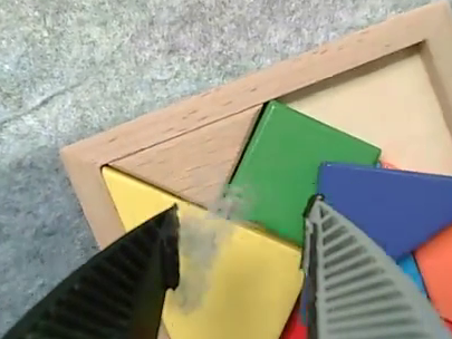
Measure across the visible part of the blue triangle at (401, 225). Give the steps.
True span ≈ 2.5 cm
Opposite edges: (397, 259), (408, 172)
Span in pixels = √((408 − 397)² + (259 − 172)²) = 88 px
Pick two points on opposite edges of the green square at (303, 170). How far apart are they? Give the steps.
True span ≈ 3.5 cm
Opposite edges: (274, 234), (325, 125)
Span in pixels = √((325 − 274)² + (234 − 125)²) = 120 px
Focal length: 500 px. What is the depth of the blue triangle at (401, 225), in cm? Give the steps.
Distance from the camera = focal length × true span ÷ span in pixels = 500 × 2.5 ÷ 88 = 14.2 cm
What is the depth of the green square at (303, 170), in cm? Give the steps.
Distance from the camera = focal length × true span ÷ span in pixels = 500 × 3.5 ÷ 120 = 14.6 cm
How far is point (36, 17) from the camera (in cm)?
15.6
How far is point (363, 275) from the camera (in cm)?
9.8
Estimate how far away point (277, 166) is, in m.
0.146
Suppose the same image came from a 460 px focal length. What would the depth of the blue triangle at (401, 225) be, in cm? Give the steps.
Distance from the camera = focal length × true span ÷ span in pixels = 460 × 2.5 ÷ 88 = 13.1 cm
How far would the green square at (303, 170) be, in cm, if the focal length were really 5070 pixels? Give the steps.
Distance from the camera = focal length × true span ÷ span in pixels = 5070 × 3.5 ÷ 120 = 147.9 cm
